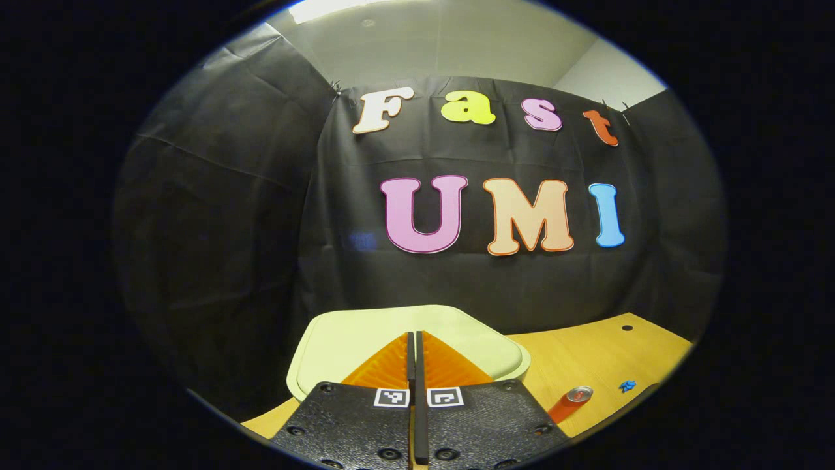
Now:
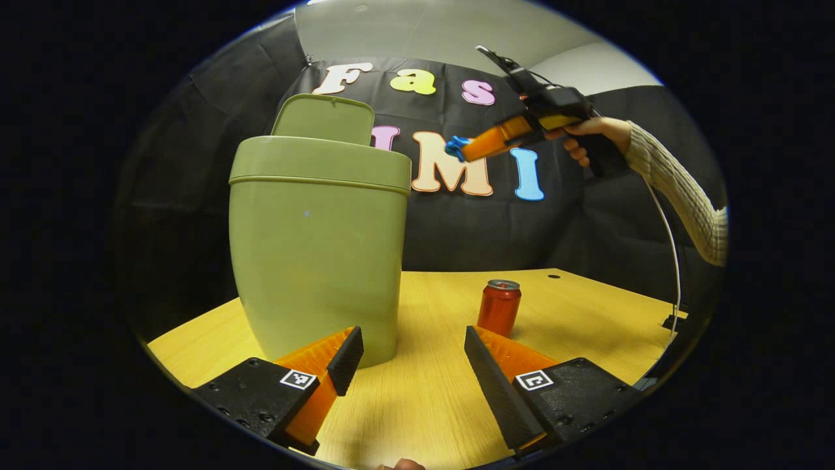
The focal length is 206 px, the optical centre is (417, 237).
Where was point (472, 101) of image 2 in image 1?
[538, 127]
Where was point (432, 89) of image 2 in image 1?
[491, 116]
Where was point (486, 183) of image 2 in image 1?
[567, 234]
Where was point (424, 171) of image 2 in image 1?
[500, 230]
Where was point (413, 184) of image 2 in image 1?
[490, 248]
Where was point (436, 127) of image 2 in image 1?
[506, 170]
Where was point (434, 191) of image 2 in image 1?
[513, 253]
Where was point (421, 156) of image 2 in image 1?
[496, 212]
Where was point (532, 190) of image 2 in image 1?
[613, 235]
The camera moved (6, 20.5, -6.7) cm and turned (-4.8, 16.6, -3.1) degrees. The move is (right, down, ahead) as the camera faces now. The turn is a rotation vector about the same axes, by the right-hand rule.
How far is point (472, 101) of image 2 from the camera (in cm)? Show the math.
Match in image 1: (538, 127)
Lens distortion: too large to triangulate
Depth by eye ≈ 76.5 cm
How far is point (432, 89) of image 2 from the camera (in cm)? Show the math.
Match in image 1: (491, 116)
Lens distortion: too large to triangulate
Depth by eye ≈ 73.9 cm
